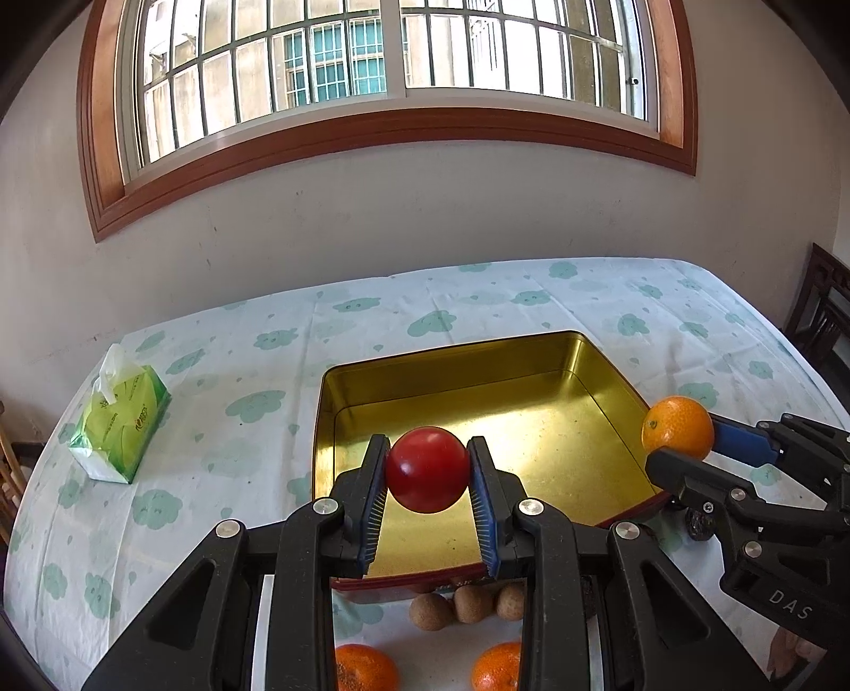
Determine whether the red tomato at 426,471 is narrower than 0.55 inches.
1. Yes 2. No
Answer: 2.
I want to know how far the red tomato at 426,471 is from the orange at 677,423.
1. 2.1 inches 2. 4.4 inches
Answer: 2.
